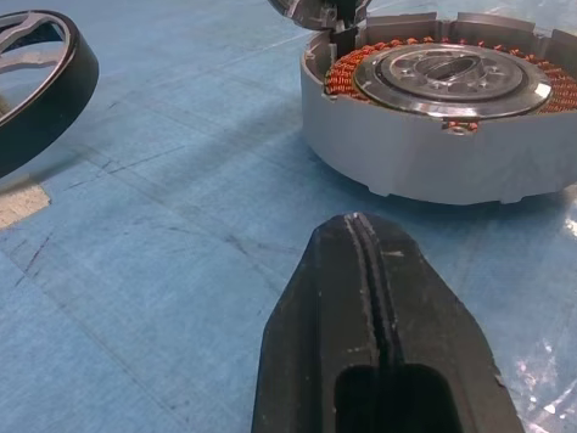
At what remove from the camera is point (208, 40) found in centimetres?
27.3

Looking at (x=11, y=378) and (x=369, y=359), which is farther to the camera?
(x=11, y=378)

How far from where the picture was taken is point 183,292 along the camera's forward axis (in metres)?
0.12

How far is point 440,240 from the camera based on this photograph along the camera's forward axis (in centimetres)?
13.1

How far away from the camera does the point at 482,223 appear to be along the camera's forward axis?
13.5cm

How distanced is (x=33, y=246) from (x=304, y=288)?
0.10 m

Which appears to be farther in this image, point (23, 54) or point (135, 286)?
point (23, 54)

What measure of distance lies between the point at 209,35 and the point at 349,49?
13.5 centimetres

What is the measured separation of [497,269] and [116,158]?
0.432ft

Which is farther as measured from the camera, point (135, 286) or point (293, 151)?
point (293, 151)

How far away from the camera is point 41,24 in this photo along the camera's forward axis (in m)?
0.18

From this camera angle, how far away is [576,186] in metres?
0.15

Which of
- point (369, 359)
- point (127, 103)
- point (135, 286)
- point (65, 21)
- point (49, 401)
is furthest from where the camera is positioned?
point (127, 103)

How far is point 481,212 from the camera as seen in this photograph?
13.8 centimetres

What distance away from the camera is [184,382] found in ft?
0.33

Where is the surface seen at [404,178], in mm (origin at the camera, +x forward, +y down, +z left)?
(128, -10, -31)

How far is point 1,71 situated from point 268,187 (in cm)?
10.0

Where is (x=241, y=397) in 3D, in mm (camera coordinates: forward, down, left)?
(98, 37, 9)

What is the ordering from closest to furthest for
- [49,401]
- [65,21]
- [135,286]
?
[49,401] < [135,286] < [65,21]

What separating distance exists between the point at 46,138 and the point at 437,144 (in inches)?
4.81

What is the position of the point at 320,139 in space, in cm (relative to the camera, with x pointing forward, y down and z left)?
(14.1, -2.3, -1.0)

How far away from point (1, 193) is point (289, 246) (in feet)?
0.33

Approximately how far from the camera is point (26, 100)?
14.8 cm
